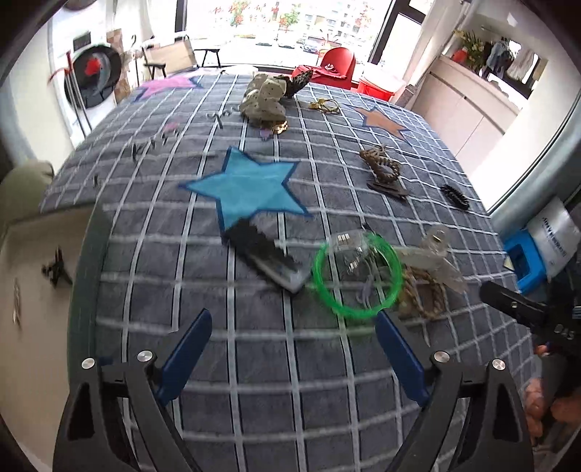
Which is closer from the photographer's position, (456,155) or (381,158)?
(381,158)

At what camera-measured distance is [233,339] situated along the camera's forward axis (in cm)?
14.6

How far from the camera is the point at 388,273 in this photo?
0.197m

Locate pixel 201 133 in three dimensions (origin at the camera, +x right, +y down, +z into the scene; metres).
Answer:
(-0.122, -0.154, 0.254)

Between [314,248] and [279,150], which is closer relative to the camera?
[314,248]

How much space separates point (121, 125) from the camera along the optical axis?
24.9 centimetres

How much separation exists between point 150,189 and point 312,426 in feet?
0.850

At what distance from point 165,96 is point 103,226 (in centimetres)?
33.5

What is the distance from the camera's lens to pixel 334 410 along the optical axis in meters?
0.130

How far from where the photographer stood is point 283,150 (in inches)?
10.12

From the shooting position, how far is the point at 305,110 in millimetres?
330

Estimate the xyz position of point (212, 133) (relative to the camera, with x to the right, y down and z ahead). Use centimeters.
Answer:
(-10.6, -15.2, 25.6)

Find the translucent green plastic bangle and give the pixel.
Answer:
(358,275)

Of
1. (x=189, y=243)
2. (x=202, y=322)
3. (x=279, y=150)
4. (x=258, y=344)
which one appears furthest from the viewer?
(x=279, y=150)

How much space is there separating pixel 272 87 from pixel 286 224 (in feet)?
0.722

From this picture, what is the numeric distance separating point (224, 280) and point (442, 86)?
6.933 feet

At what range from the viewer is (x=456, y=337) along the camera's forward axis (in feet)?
0.573

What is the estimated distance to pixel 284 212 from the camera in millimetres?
209
